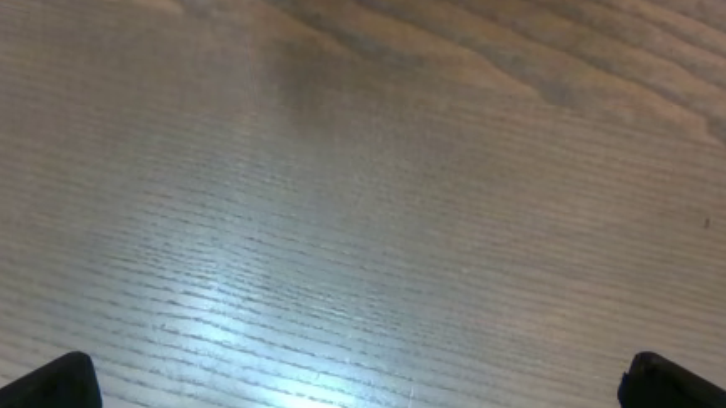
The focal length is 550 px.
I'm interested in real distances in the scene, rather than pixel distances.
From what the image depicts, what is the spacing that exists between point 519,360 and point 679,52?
160 mm

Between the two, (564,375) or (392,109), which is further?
(564,375)

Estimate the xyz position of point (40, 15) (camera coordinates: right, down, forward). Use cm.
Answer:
(-13.9, -8.1, 22.9)

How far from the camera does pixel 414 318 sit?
257mm

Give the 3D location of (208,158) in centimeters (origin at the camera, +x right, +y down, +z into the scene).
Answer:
(-6.9, -2.1, 24.1)

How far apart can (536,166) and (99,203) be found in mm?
198

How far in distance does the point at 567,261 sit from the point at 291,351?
0.14 metres

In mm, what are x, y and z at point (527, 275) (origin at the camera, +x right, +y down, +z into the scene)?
(77, 33, 256)

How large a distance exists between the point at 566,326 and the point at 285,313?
0.439 ft

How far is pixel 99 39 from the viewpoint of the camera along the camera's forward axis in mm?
232

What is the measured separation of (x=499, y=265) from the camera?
0.26 m

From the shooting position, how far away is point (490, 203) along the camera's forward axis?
250 millimetres

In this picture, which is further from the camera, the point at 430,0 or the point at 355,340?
the point at 355,340

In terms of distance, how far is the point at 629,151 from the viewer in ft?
0.82

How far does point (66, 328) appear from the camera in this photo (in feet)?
0.82

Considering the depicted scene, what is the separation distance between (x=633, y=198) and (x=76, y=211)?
255mm

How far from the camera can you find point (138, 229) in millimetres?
245

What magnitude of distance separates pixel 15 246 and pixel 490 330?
0.22 meters

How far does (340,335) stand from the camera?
256mm

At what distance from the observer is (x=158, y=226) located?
0.803 feet
